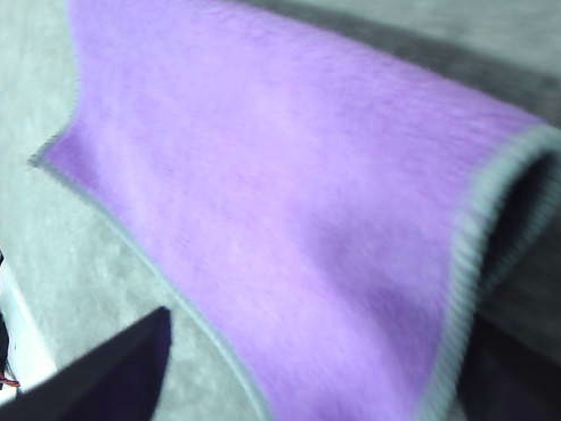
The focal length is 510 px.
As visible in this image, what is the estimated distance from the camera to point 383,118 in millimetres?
113

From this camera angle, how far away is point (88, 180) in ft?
0.848

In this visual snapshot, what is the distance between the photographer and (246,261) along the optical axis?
0.553 feet

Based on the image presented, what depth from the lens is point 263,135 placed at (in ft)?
0.513

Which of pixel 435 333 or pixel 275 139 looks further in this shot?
pixel 275 139

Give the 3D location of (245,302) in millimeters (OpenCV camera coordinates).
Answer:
(-11, 30, 169)

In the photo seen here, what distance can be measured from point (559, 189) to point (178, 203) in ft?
0.454

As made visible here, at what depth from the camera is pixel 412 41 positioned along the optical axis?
0.129m

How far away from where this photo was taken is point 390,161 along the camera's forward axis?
0.112 metres

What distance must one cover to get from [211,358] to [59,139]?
5.67 inches

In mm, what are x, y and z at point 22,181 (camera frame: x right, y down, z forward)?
(-194, -22, 402)

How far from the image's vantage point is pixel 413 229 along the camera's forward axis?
0.354 feet

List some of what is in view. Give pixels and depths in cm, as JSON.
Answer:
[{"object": "cloth", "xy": [300, 234], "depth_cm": 14.6}]

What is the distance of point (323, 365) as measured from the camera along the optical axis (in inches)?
5.52

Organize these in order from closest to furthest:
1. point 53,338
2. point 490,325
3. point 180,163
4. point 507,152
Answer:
point 507,152 → point 490,325 → point 180,163 → point 53,338

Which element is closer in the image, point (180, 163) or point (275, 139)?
point (275, 139)

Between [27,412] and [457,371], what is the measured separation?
3.12 inches

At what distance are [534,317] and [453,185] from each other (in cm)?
3.6
